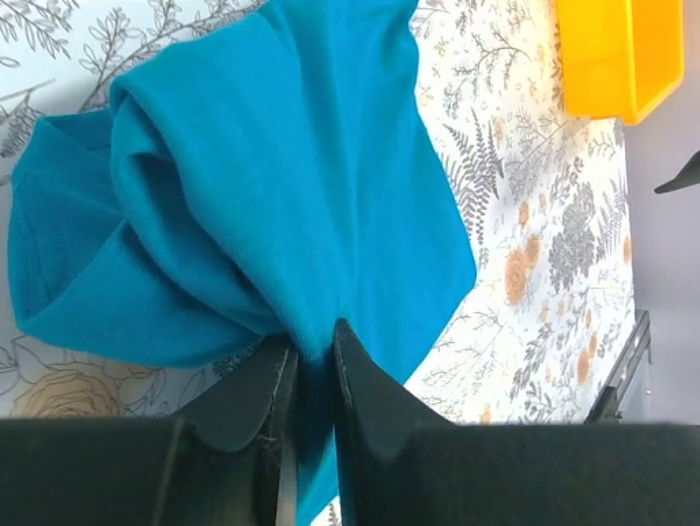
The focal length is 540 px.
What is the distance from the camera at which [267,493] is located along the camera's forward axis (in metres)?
0.073

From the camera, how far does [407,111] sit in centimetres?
28.3

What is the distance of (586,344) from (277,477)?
1.967 feet

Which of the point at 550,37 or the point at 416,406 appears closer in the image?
the point at 416,406

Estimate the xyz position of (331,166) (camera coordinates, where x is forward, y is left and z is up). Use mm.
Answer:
(198, 7, 36)

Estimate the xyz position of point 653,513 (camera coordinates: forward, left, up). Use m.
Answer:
(0.031, -0.017, -0.014)

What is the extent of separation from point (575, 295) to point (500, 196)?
21.0 cm

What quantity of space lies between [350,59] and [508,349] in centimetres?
29.5

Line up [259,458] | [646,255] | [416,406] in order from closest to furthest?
[259,458] < [416,406] < [646,255]

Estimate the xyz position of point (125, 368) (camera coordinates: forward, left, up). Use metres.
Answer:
(0.190, 0.082, -0.038)

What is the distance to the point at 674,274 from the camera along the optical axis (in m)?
0.775

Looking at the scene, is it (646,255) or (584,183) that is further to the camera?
(646,255)

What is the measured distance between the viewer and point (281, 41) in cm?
19.1

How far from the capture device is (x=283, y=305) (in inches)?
5.08

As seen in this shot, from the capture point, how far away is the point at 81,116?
163mm

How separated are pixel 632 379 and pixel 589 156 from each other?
14.65 inches

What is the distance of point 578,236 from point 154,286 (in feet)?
1.737

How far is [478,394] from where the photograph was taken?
1.347 feet

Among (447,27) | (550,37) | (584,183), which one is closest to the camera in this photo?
(447,27)

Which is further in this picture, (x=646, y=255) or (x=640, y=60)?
(x=646, y=255)

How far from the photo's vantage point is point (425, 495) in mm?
37

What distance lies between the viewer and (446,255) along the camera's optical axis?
30.6 cm

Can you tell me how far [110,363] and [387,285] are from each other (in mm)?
135
